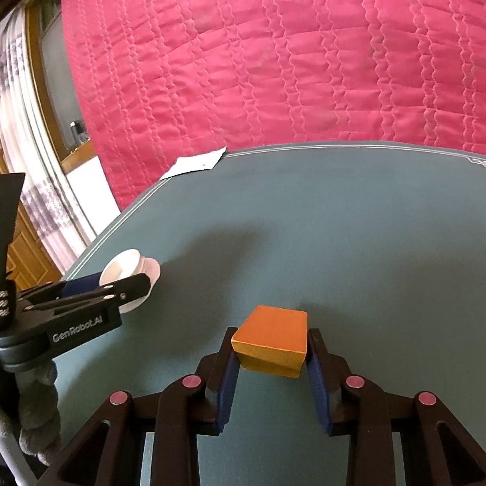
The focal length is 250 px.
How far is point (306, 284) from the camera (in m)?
0.197
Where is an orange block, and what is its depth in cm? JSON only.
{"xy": [273, 340], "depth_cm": 10.5}
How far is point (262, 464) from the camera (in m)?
0.107
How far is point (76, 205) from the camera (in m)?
1.413
